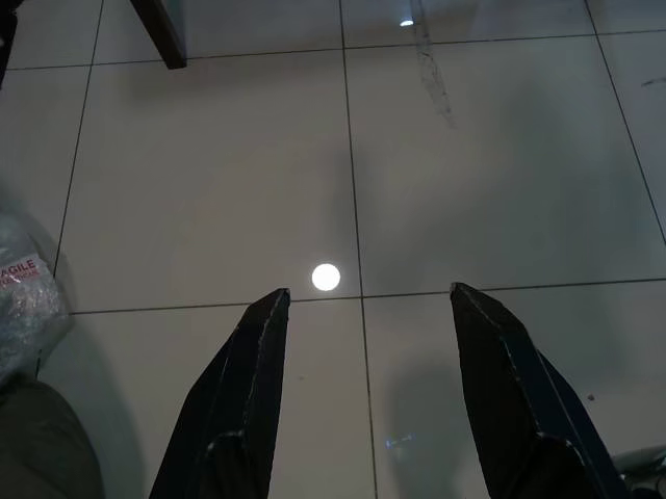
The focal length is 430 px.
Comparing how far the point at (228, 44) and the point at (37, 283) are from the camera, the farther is the point at (228, 44).
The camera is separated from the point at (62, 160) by 86.9 centimetres.
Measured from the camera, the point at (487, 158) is 84.8 centimetres away.
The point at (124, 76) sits 93.1 centimetres from the camera.
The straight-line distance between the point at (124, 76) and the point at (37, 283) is 48.1 centimetres.
